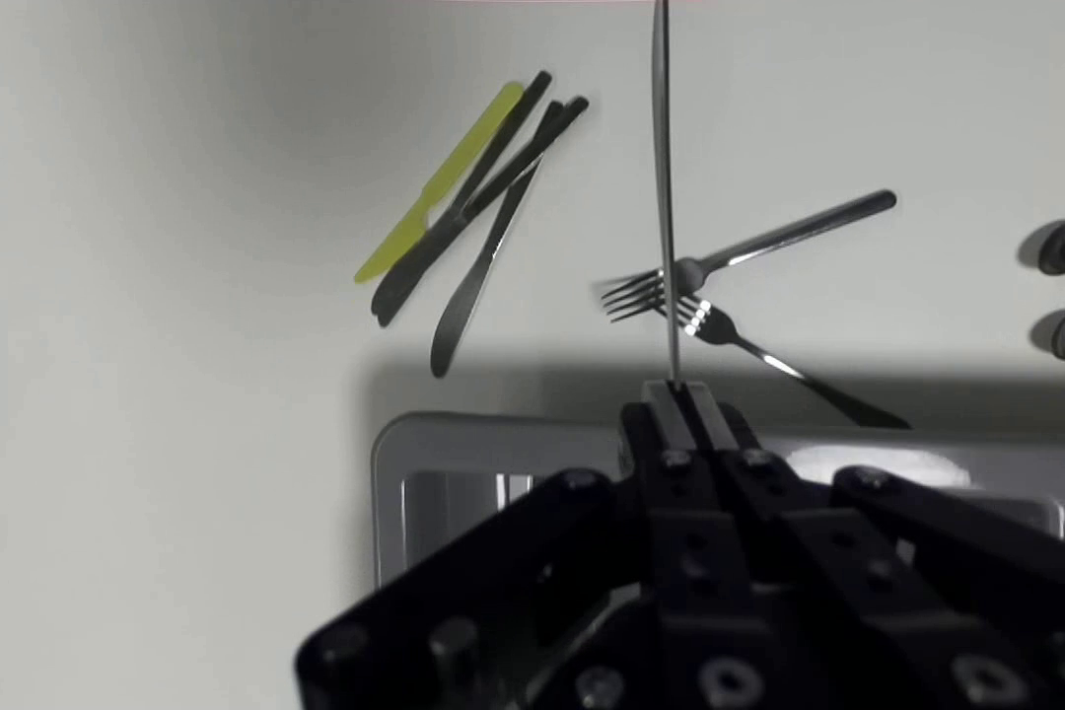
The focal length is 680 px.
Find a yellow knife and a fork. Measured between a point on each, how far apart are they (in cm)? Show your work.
Yellow knife: at (413, 223), depth ≈ 48.7 cm
Fork: at (706, 323), depth ≈ 46.6 cm
Gap in the image plane ≈ 21.9 cm
Depth gap = 48.7 - 46.6 = 2.1 cm
Distance = sqrt(gap in the image plane^2 + depth gap^2) = sqrt(21.9^2 + 2.1^2) = 22.0 cm
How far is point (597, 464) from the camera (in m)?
0.390
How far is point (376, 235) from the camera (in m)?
0.492
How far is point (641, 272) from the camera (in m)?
0.472
